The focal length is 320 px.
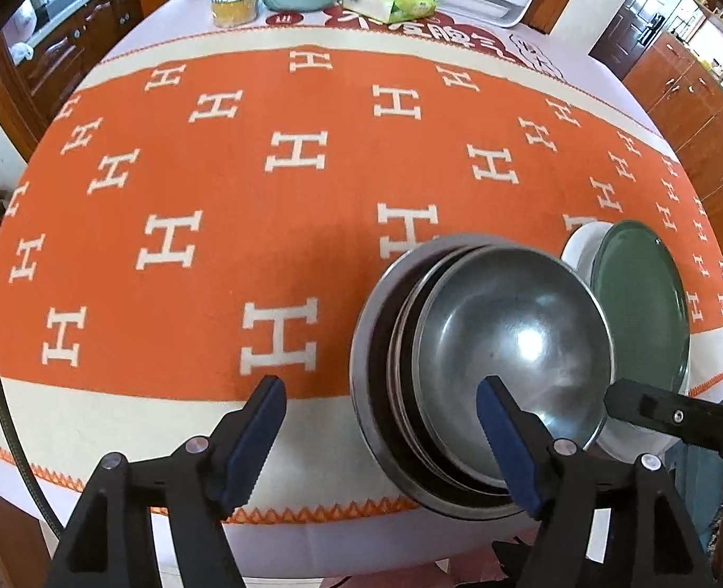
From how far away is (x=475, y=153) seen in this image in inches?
10.25

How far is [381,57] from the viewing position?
0.302 metres

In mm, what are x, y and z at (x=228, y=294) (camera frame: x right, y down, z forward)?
(-82, 0, 187)

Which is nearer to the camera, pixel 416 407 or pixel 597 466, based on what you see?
pixel 597 466

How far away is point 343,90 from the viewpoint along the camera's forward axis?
10.51 inches

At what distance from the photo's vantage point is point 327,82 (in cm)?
26.9

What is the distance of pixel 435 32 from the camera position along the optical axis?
36.3 cm

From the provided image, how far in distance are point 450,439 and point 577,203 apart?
0.280 m

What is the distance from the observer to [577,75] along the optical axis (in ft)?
1.384

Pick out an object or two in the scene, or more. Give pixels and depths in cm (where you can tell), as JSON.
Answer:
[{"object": "green plate", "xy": [642, 304], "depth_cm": 18.9}, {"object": "yellow tin", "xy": [233, 2]}, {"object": "top bowl", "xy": [516, 331], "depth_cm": 14.2}, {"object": "white plate", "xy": [580, 241], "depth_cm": 22.5}]

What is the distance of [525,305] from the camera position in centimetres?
14.2

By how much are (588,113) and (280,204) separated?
49.1 cm

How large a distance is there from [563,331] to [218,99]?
33.0 centimetres

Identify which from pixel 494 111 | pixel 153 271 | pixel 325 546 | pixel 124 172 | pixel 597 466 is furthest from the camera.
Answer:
pixel 494 111

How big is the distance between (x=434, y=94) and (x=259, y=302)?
0.271 m

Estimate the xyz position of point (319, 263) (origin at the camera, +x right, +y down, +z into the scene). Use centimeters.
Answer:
(-2.7, -1.9, 20.2)

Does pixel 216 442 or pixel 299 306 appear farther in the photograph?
pixel 299 306

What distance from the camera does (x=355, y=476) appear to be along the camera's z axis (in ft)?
0.524
